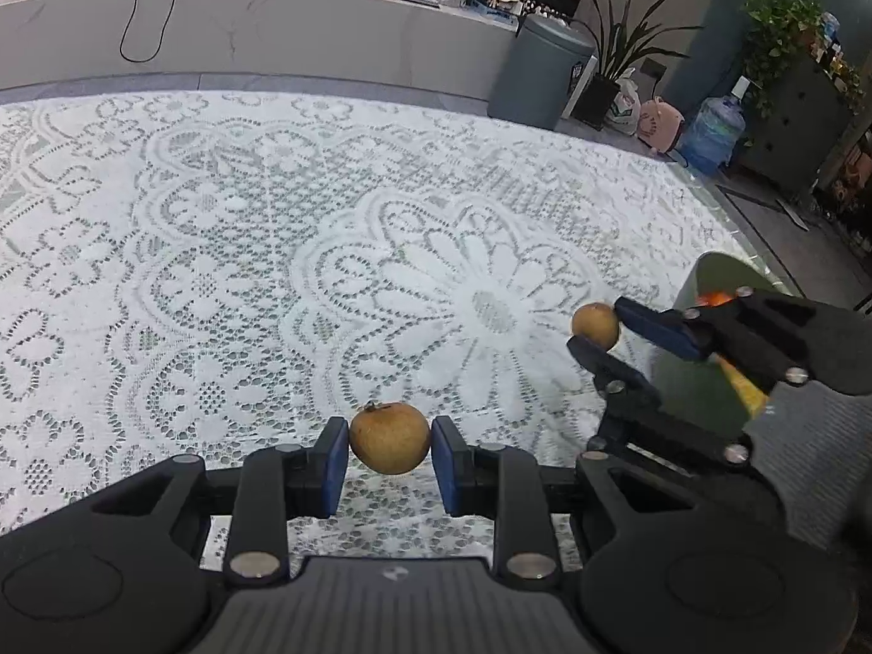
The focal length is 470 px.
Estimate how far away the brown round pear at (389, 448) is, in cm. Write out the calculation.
True size ≈ 2.3 cm
Edge pixels: (389, 403), (389, 475)
Apparent size = 475 − 403 = 72 px
Depth = focal length × true size / apparent size = 470 × 2.3 / 72 = 15.0 cm
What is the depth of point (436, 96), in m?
1.491
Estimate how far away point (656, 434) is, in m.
0.143
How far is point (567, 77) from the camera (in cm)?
129.5
